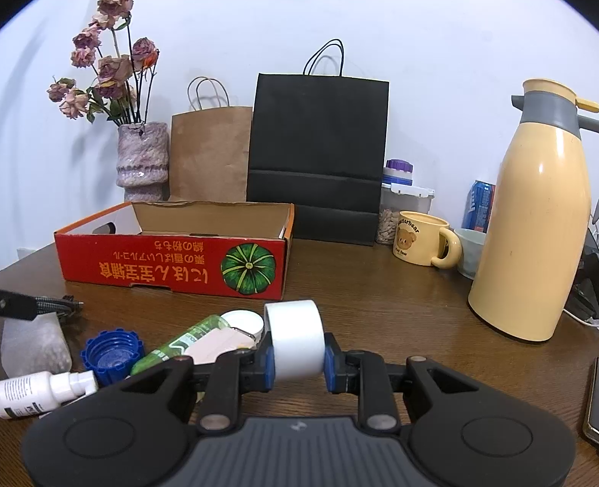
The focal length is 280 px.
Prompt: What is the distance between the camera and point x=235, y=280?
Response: Looks like 304 millimetres.

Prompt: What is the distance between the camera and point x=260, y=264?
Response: Looks like 297 millimetres.

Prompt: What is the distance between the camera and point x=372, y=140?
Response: Looks like 494 millimetres.

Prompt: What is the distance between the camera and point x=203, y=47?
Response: Looks like 562 millimetres.

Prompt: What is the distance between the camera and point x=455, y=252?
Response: Looks like 408 millimetres.

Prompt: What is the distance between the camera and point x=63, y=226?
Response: Looks like 760 millimetres.

